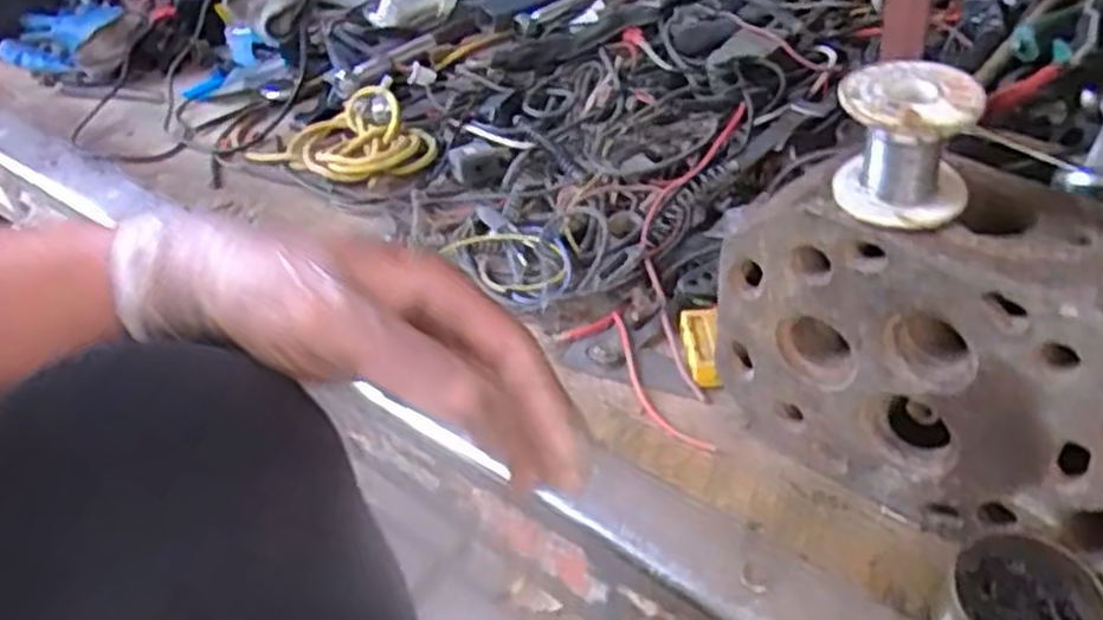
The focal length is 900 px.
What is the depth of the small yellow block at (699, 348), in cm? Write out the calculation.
Opposite edges: (698, 308), (702, 390)
True span ≈ 4.9 cm
Span in the image = √((702 - 698)² + (390 - 308)²) = 82 px
Depth = focal length × true span / span in the image = 900 × 4.9 / 82 = 53.8 cm
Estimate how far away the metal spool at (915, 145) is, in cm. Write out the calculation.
Opposite edges: (908, 61), (908, 232)
True span ≈ 7.2 cm
Span in the image = 232 - 61 = 171 px
Depth = focal length × true span / span in the image = 900 × 7.2 / 171 = 37.9 cm
